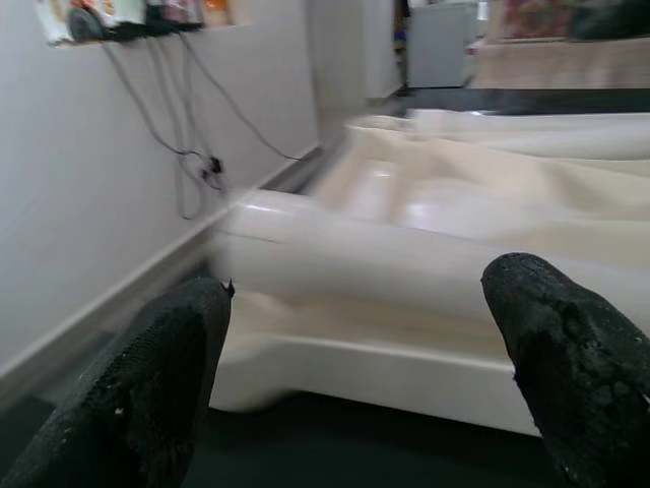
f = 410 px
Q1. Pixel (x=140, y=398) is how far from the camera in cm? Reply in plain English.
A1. It's roughly 6.2 cm from the lens.

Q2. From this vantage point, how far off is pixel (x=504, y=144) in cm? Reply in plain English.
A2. Somewhere near 30.4 cm.

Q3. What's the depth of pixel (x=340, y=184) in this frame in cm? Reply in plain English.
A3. Depth: 30.7 cm.

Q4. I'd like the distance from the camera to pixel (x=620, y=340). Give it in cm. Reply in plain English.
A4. Roughly 6.3 cm.

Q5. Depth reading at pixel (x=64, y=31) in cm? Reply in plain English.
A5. I'd estimate 108.1 cm.

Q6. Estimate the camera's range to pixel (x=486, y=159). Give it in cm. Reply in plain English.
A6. About 29.9 cm.

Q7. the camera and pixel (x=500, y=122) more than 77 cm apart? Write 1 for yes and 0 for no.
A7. 0

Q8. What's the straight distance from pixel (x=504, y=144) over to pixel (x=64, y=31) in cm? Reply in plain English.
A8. Straight line: 125.6 cm.

